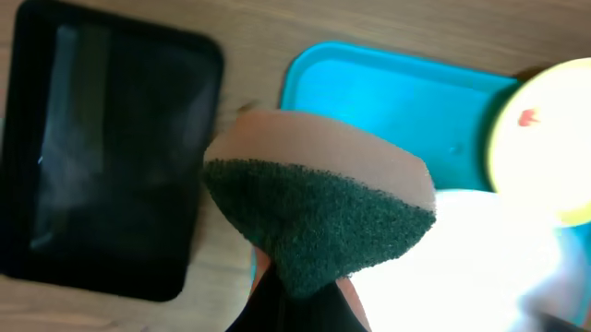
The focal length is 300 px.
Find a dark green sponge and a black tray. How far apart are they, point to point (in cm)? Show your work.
Dark green sponge: at (331, 226), depth ≈ 6.6 cm
Black tray: at (115, 77), depth ≈ 31.0 cm
Gap across the image ≈ 22.3 cm
Depth gap = 31.0 - 6.6 = 24.4 cm
Total distance = √(gap across the image² + depth gap²) = √(22.3² + 24.4²) = 33.1 cm
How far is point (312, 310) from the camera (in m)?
0.065
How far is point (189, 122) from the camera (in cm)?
32.1
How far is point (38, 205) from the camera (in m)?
0.321
